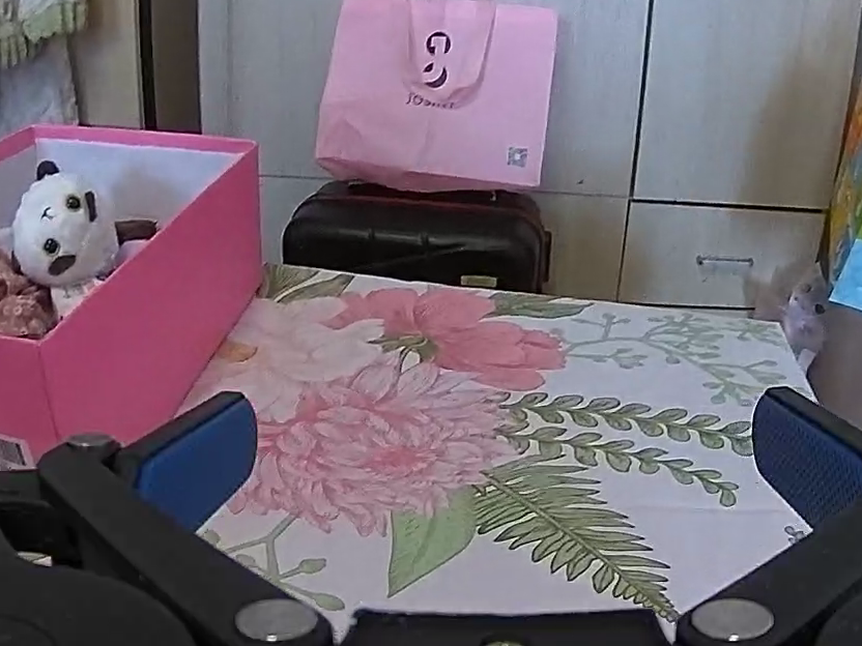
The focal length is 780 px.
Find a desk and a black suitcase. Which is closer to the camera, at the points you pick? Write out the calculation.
Desk: pixel (491, 402), depth ≈ 44.9 cm
Black suitcase: pixel (415, 231), depth ≈ 102.3 cm
Compare the depths: 44.9 < 102.3
Closer to the camera: desk
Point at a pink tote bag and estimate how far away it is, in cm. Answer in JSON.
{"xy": [436, 96], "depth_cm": 104.4}
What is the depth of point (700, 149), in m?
1.194
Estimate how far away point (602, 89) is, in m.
1.161
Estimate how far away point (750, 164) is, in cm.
120.3
